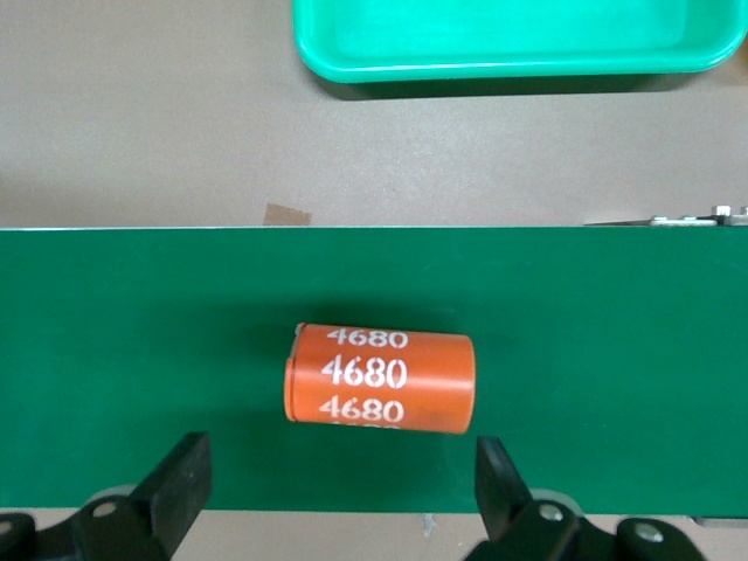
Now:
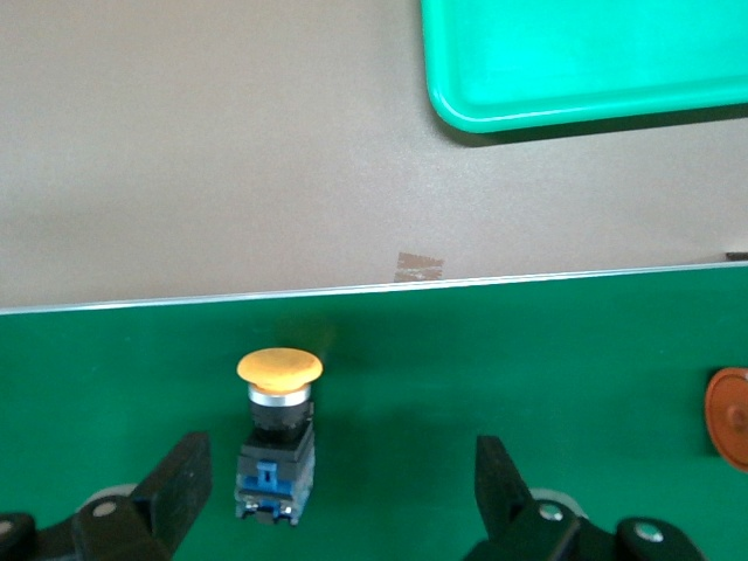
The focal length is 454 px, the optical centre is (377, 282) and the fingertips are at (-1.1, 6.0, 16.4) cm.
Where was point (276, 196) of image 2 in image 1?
[145, 136]
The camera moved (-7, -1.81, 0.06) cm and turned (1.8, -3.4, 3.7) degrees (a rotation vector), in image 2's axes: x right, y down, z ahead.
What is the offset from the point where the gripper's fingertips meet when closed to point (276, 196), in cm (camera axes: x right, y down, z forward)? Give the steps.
Match in image 1: (145, 136)
Lens distortion: small
With the camera's turn undone = (145, 136) rotated by (-1.8, 3.4, -3.7) degrees = (172, 169)
Disparity in x = 172 - 276 = -104 px
Pixels from centre = 172 - 377 = -205 px
Depth = (focal length * move right - pixels from centre * move ahead) / disparity = (454 * (-7) - (-205) * 0.06) / (-104) = (-3178 - (-12.3)) / (-104) = -3165.7 / (-104) = 30.4 cm
Right of the camera = (x - centre x) * depth / focal length = (276 - 377) * 30.4 / 454 = -6.8 cm
Down from the camera = (y - centre y) * depth / focal length = (196 - 282) * 30.4 / 454 = -5.8 cm
From the fingertips = (right, down, depth) - fingertips = (-6.8, -5.8, 30.4) - (-1.1, 6.0, 16.4) = (-5.7, -11.8, 14.0) cm
Would the fingertips close on that exact spot? no
